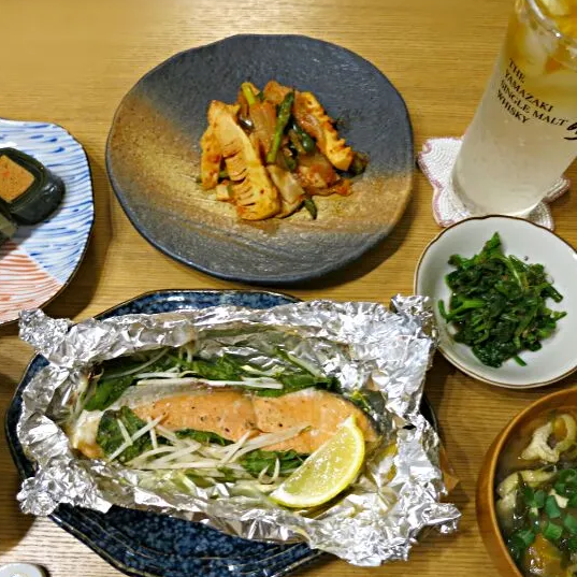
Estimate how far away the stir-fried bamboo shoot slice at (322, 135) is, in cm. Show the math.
Opposite edges: (294, 93), (351, 166)
Real size ≈ 6.5 cm
Size in pixels = √((351 - 294)² + (166 - 93)²) = 93 px
Focal length ≈ 640 px
Depth = focal length × real size / size in pixels = 640 × 6.5 / 93 = 44.7 cm
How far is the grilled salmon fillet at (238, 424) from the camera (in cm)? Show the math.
Opposite edges: (138, 418), (371, 424)
Real size ≈ 13.7 cm
Size in pixels = √((371 - 138)² + (424 - 418)²) = 233 px
Depth = focal length × real size / size in pixels = 640 × 13.7 / 233 = 37.6 cm
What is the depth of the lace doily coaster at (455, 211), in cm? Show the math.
Opposite edges: (419, 168), (553, 219)
Real size ≈ 9.8 cm
Size in pixels = √((553 - 419)² + (219 - 168)²) = 143 px
Depth = focal length × real size / size in pixels = 640 × 9.8 / 143 = 43.9 cm
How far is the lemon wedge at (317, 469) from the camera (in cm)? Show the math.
Opposite edges: (273, 502), (356, 420)
Real size ≈ 6.3 cm
Size in pixels = √((356 - 273)² + (502 - 420)²) = 117 px
Depth = focal length × real size / size in pixels = 640 × 6.3 / 117 = 34.5 cm
